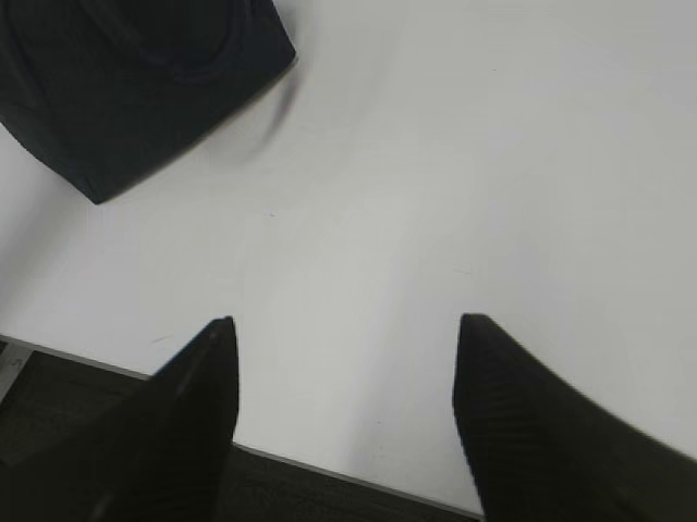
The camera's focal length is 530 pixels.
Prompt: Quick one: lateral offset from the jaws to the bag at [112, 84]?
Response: 0.152 meters left

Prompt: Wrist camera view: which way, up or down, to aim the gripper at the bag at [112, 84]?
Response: up

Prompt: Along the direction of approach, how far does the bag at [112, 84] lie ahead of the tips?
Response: 0.281 meters

